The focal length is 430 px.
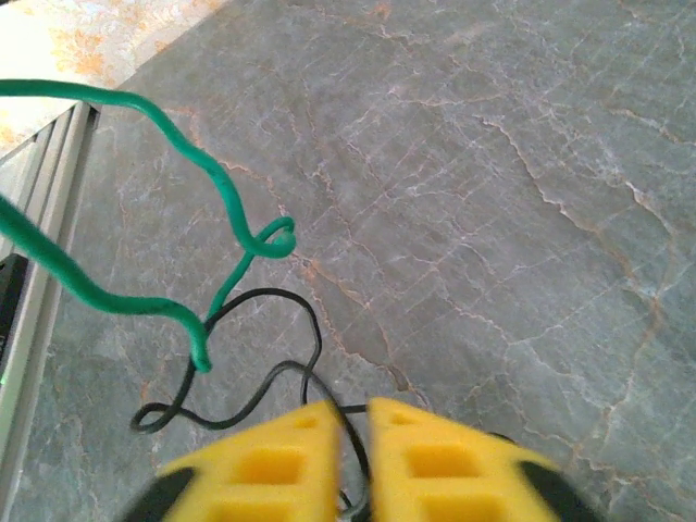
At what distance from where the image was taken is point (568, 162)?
0.15 m

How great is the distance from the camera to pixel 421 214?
0.17m

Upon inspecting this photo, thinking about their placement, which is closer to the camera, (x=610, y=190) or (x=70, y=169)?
(x=610, y=190)

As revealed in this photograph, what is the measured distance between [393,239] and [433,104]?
7.4cm

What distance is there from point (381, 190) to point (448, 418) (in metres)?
0.10

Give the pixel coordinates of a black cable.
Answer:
(264,291)

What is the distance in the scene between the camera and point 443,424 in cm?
7.7

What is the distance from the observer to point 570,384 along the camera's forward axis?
12.2cm

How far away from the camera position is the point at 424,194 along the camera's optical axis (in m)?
0.18

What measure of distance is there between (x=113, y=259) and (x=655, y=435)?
0.29 m

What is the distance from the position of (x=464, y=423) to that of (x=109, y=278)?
0.23m

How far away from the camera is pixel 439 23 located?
23.0cm

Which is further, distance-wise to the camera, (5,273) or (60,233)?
(60,233)

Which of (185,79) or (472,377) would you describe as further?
(185,79)

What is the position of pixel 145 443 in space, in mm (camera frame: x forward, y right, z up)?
(187, -92, -83)

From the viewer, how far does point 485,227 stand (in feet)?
0.52

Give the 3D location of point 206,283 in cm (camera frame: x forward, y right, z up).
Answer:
(21.9, -7.5, -1.3)

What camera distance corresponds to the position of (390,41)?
243 mm
